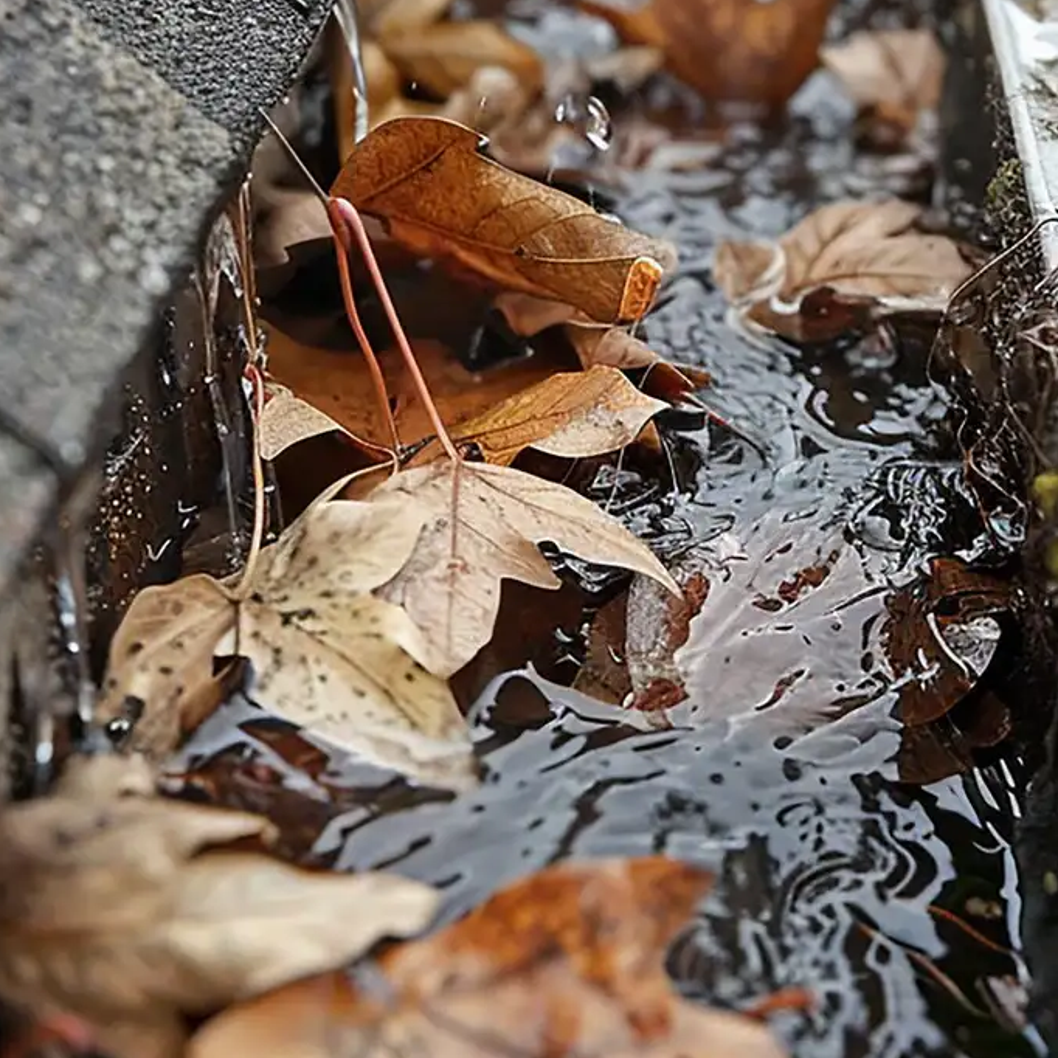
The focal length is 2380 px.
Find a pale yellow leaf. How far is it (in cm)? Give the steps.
Location: (489, 549)
Edges: (380, 590), (613, 518)
Apparent size = √((613 - 380)² + (590 - 518)²) = 244 px
Real size ≈ 4.1 cm
Depth = focal length × real size / apparent size = 2380 × 4.1 / 244 = 40.0 cm
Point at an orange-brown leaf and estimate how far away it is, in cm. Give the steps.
Location: (501, 221)
Edges: (352, 155), (653, 292)
Apparent size = √((653 - 352)² + (292 - 155)²) = 331 px
Real size ≈ 6.2 cm
Depth = focal length × real size / apparent size = 2380 × 6.2 / 331 = 44.6 cm
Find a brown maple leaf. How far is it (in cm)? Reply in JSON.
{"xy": [729, 20], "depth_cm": 56.5}
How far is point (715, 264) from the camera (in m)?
0.502
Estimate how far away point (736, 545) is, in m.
0.429
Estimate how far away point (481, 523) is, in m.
0.402
